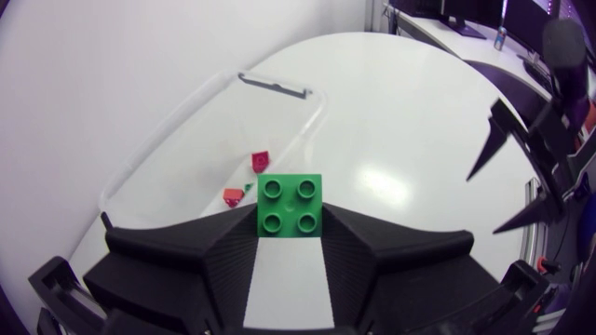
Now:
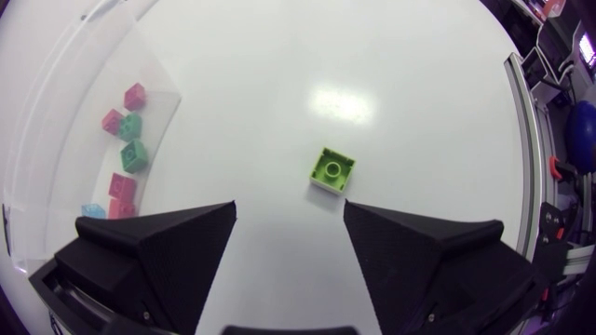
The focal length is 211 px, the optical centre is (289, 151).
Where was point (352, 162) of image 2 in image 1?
hidden
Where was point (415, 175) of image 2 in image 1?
hidden
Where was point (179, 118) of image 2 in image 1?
hidden
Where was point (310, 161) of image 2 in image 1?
hidden
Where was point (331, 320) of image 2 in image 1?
out of view
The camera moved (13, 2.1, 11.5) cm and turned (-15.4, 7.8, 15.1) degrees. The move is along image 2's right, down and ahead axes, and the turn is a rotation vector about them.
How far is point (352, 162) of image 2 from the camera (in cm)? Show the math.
Match in image 1: hidden, so can't triangulate
Depth by eye: about 18.0 cm
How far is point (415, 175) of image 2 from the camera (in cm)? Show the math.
Match in image 1: hidden, so can't triangulate
Depth by eye: about 18.7 cm
